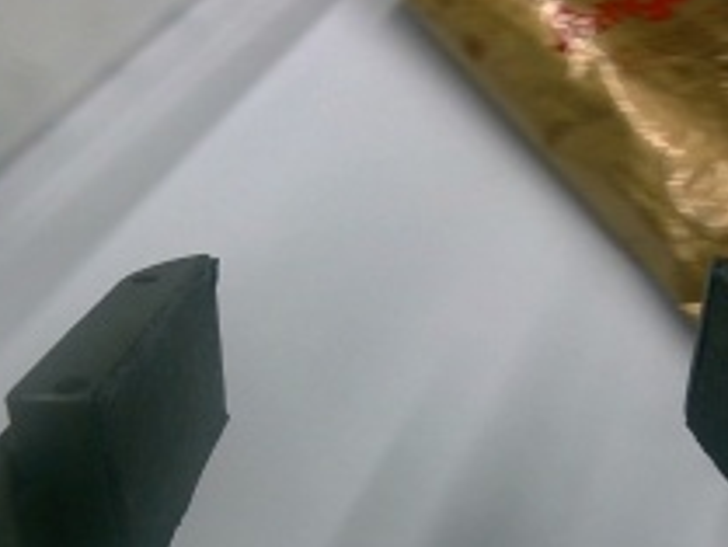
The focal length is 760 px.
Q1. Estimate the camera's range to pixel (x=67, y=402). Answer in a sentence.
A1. Its depth is about 0.074 m.

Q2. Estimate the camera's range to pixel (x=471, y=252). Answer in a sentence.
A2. Its depth is about 0.171 m.

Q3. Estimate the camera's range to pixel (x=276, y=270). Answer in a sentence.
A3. Its depth is about 0.167 m.

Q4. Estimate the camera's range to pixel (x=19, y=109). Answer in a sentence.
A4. Its depth is about 0.173 m.

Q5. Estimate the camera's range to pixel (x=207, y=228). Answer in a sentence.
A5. Its depth is about 0.173 m.

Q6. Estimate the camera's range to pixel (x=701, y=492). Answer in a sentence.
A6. Its depth is about 0.139 m.

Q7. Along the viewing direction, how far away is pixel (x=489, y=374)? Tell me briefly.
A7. Roughly 0.153 m from the viewpoint.

